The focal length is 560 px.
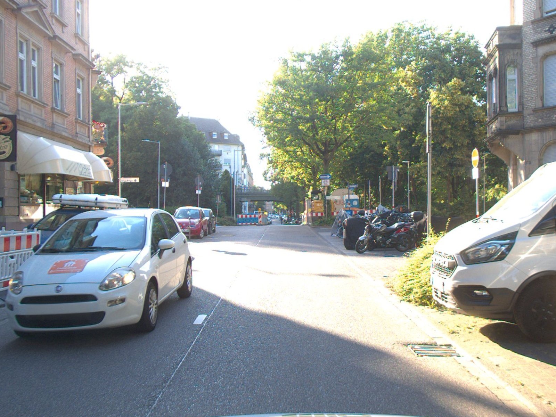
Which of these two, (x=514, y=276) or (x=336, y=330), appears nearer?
(x=514, y=276)

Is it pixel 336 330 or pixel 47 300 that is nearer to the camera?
pixel 47 300

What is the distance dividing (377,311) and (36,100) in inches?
700

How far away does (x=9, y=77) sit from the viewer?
1960cm

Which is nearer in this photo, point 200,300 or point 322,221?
point 200,300

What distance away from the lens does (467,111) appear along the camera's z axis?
142 feet

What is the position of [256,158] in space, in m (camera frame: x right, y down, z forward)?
(-2.13, -4.70, 55.11)

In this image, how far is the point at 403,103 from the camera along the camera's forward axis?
47607mm

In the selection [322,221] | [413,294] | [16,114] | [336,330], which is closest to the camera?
[336,330]

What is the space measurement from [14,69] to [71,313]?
52.5ft

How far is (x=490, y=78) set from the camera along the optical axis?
1091 inches

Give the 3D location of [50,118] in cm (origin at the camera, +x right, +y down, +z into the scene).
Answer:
(-918, -346, 2292)

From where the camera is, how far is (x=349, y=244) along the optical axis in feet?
66.3

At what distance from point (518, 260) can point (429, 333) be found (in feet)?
4.58

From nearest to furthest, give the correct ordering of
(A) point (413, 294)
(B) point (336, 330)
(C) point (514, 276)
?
(C) point (514, 276) < (B) point (336, 330) < (A) point (413, 294)

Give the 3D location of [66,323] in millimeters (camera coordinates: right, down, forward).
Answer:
(-2429, 1253, 6530)

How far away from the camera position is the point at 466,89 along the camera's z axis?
47.7 meters

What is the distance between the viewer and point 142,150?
56.6 metres

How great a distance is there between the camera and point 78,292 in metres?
6.79

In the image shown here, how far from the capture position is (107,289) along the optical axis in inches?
259

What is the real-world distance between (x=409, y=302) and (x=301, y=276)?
369 cm

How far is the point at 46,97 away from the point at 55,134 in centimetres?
144

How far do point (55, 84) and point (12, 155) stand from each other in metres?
7.31
